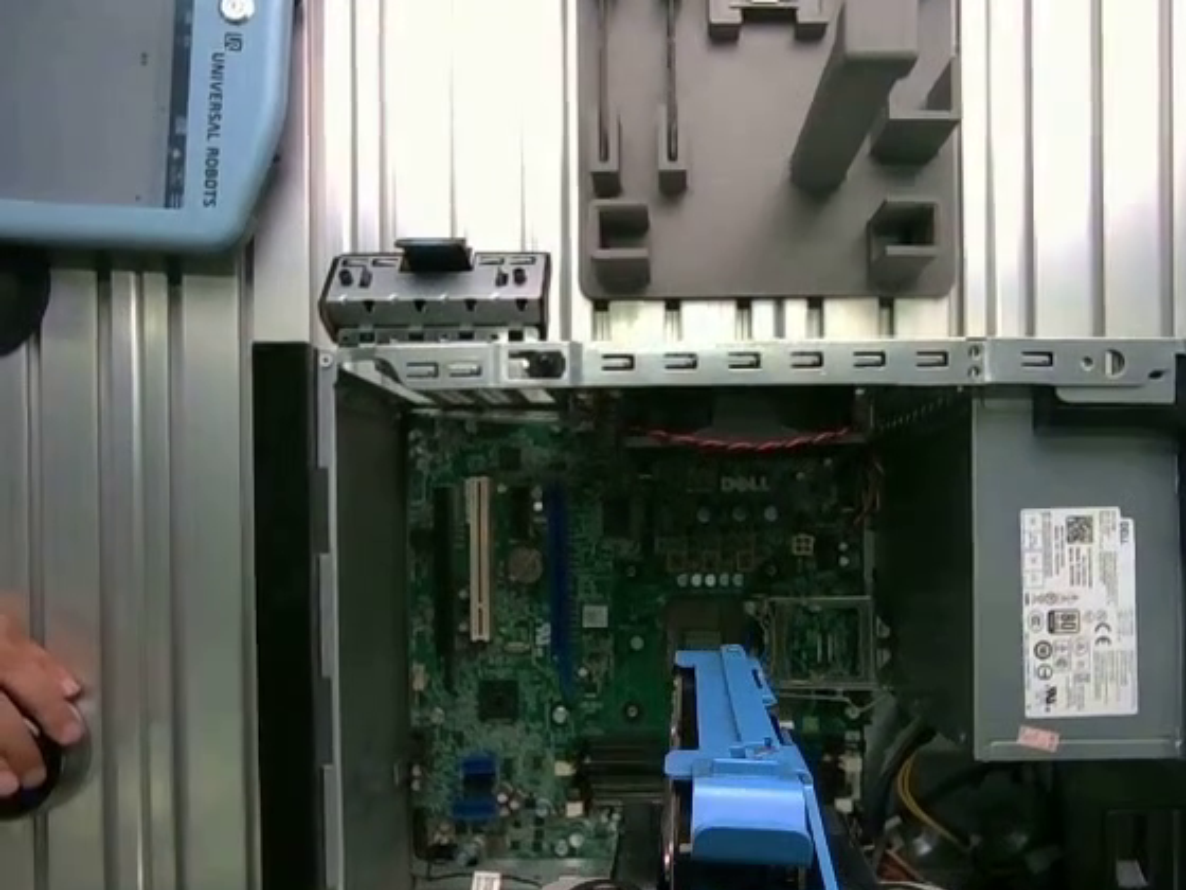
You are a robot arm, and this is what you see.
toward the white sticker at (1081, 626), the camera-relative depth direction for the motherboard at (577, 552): closer
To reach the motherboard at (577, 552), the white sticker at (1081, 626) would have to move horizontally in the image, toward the left.
